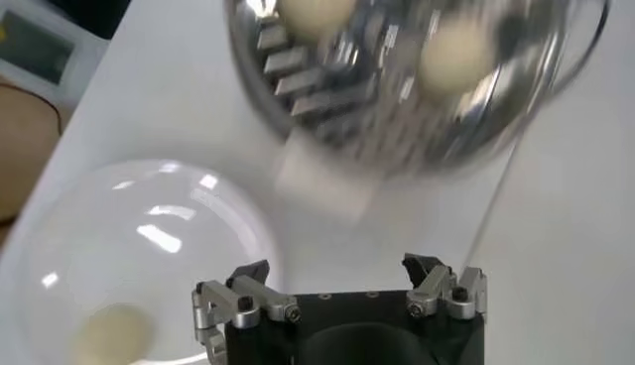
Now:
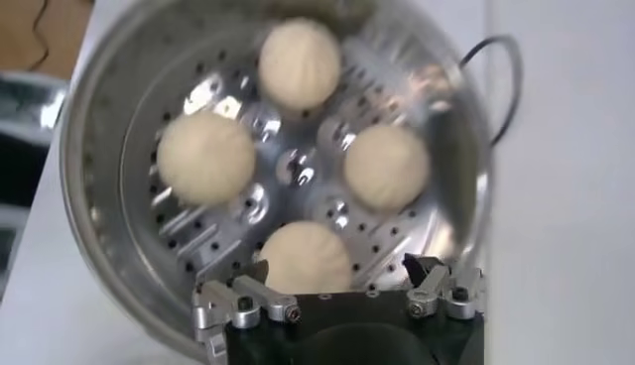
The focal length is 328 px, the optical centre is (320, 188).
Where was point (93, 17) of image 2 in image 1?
out of view
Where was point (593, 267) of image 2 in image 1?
[582, 236]
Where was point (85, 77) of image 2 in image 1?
out of view
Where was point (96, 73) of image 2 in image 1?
out of view
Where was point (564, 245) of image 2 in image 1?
[566, 210]
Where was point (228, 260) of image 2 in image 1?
[309, 87]
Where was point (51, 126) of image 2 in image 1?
out of view
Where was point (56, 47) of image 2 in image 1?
out of view
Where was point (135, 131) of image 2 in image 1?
out of view
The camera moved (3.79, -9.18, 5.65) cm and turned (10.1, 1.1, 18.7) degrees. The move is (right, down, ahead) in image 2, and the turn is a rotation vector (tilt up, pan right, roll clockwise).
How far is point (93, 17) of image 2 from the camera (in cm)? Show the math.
In image 1: out of view, so can't triangulate
Depth ≈ 43.5 cm
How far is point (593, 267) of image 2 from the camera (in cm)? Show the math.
In image 1: (582, 236)
Lens distortion: small
With the camera's turn undone = (582, 236) rotated by (-10.1, -1.1, -18.7) degrees = (587, 207)
Shift in y = 207 - 267 = -60 px
Pixels from centre = 207 - 188 = 19 px
Depth = (focal length · move down - pixels from centre · move ahead) / shift = (328 · (-9.18) - 19 · 5.65) / (-60) = (-3011.04 - 107.35) / (-60) = -3118.39 / (-60) = 52.0 cm
